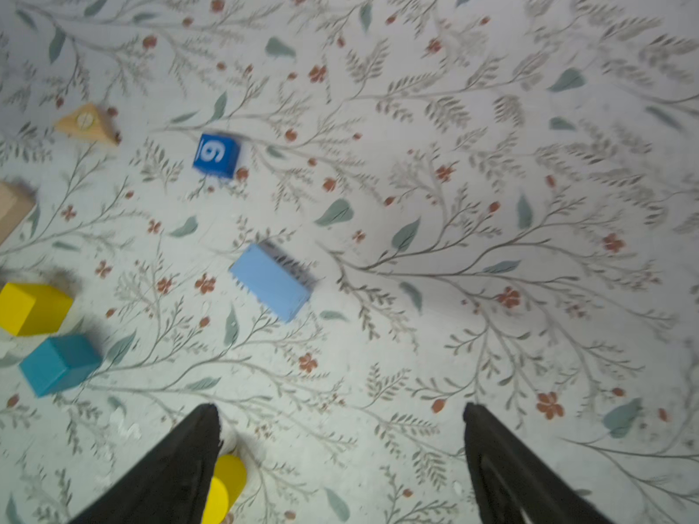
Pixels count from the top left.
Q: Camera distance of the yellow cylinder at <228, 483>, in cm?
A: Around 19.8cm
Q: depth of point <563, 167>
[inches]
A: Around 9.6in
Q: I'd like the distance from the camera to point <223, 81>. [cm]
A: Around 26.8cm
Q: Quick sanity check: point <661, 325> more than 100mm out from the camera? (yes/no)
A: Yes
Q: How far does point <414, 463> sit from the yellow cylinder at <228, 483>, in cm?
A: Around 13.1cm
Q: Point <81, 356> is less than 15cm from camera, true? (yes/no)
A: No
